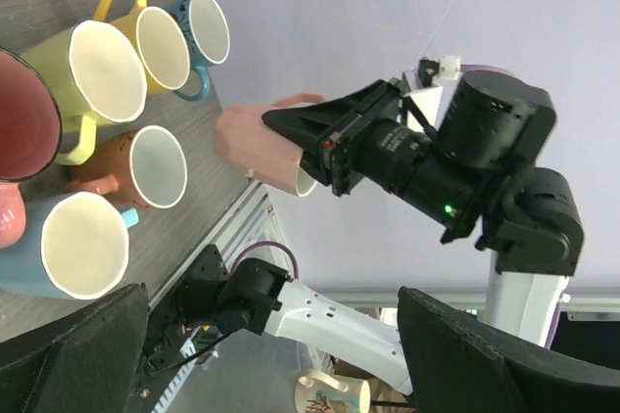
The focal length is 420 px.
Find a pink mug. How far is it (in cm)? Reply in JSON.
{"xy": [251, 146], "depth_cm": 42.2}
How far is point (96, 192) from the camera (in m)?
0.372
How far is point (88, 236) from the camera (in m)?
0.345
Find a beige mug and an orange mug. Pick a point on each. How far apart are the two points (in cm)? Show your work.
Beige mug: pixel (331, 395), depth ≈ 86.7 cm
Orange mug: pixel (135, 171), depth ≈ 42.1 cm
Offset in the image plane ≈ 46.5 cm
Depth offset = 86.7 - 42.1 = 44.6 cm
Straight-line distance = sqrt(offset in the image plane^2 + depth offset^2) = sqrt(46.5^2 + 44.6^2) = 64.4 cm
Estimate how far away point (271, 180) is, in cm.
43.1
